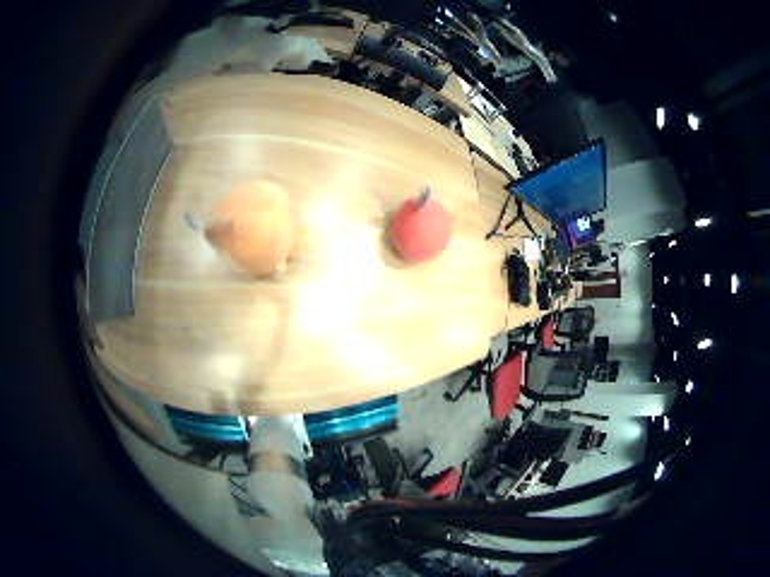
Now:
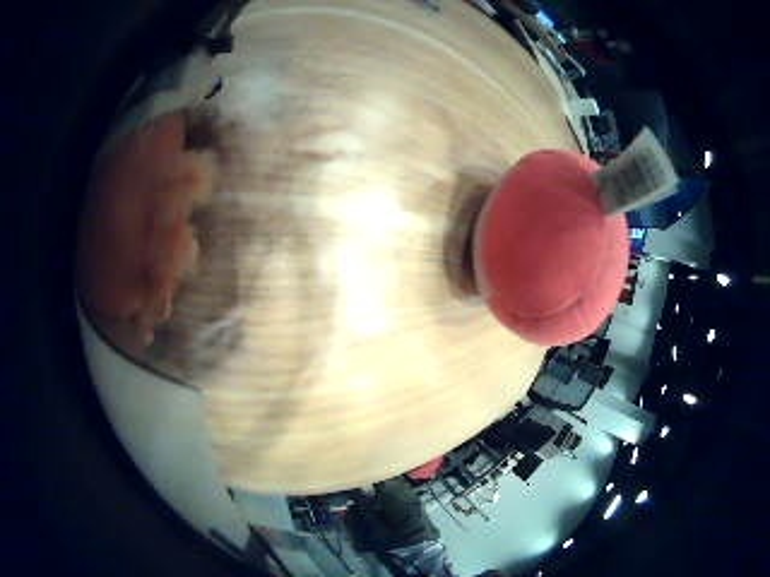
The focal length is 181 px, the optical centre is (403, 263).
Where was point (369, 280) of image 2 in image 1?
[359, 244]
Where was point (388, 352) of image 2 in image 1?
[367, 271]
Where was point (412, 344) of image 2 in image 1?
[376, 270]
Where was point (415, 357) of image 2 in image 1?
[377, 276]
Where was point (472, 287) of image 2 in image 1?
[398, 252]
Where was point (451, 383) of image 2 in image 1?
[400, 299]
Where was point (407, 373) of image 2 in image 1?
[375, 284]
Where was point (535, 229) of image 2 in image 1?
[398, 221]
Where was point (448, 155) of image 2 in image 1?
[381, 207]
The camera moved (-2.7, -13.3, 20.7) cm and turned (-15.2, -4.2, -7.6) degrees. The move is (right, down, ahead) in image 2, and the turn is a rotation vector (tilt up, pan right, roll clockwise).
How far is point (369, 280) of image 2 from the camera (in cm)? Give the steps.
In image 1: (359, 244)
Lens distortion: small
Without the rotation = (359, 244) rotated by (15.2, 4.2, 7.6) degrees = (377, 188)
Disparity in y = 188 − 280 = -92 px
Pixels from centre = 188 − 263 = -75 px
Depth = (focal length × move down − pixels from centre × move ahead) ÷ disparity = (181 × (-13.3) − (-75) × 20.7) ÷ (-92) = (-2407.3 − (-1552.5)) ÷ (-92) = -854.8 ÷ (-92) = 9.3 cm
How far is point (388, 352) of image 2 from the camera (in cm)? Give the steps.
In image 1: (367, 271)
Lens distortion: small
Without the rotation = (367, 271) rotated by (15.2, 4.2, 7.6) degrees = (382, 219)
Disparity in y = 219 − 352 = -133 px
Pixels from centre = 219 − 263 = -44 px
Depth = (focal length × move down − pixels from centre × move ahead) ÷ disparity = (181 × (-13.3) − (-44) × 20.7) ÷ (-133) = (-2407.3 − (-910.8)) ÷ (-133) = -1496.5 ÷ (-133) = 11.3 cm
